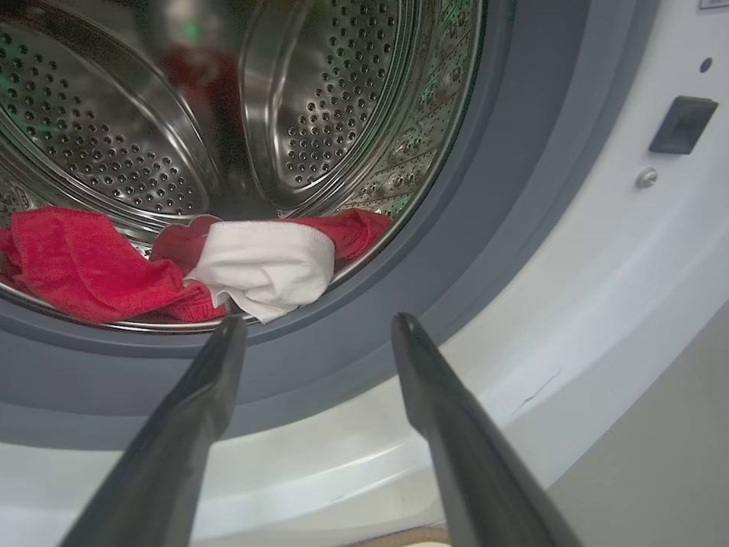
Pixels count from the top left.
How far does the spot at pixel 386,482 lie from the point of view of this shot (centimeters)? 21 cm.
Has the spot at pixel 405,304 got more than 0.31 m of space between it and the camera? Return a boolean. False
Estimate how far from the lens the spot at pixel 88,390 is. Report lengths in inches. 7 in.
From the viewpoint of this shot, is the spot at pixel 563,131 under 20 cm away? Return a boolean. True
